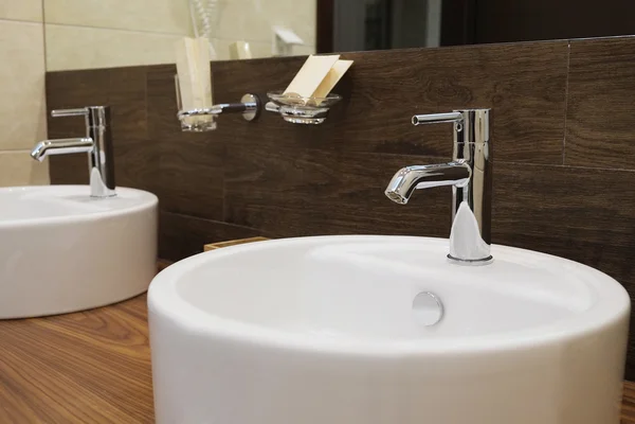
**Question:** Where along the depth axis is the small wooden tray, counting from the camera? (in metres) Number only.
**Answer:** 1.84

